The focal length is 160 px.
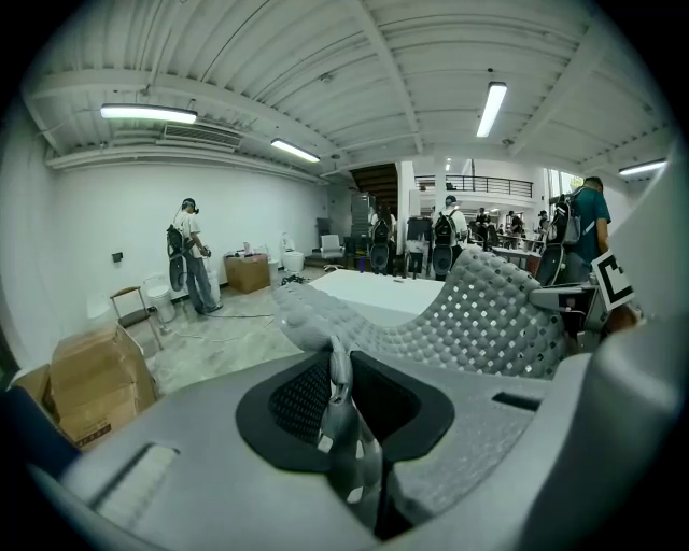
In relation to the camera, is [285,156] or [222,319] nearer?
[222,319]

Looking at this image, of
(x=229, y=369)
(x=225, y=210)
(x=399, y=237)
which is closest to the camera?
(x=229, y=369)

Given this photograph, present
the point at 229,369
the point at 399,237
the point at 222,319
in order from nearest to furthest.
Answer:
the point at 229,369 → the point at 222,319 → the point at 399,237

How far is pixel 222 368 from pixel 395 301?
1.536 m

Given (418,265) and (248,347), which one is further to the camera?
(418,265)

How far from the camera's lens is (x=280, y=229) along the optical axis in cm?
397.5

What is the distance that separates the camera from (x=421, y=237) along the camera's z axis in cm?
323.8

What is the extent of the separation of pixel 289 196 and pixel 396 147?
2878mm

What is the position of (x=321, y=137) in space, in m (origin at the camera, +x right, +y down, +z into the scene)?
(-0.363, -2.527, 2.502)

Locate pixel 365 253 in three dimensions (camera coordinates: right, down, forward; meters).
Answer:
(0.617, -0.483, 4.034)

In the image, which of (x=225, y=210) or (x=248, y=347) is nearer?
(x=248, y=347)

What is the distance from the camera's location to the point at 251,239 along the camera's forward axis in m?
3.341

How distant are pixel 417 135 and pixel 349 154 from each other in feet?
5.740

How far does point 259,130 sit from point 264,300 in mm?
2855

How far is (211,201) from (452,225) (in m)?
4.108

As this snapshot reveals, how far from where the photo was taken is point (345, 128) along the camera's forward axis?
2.298 m

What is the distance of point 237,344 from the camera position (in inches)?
55.63

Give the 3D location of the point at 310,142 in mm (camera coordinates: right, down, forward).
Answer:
(-594, -2559, 2666)

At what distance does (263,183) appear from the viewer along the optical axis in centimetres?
328.7

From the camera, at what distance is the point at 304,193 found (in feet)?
14.482

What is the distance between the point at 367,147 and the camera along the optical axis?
305.8 cm

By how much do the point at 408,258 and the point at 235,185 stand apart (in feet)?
12.687

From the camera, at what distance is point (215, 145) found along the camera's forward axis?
71.86 inches
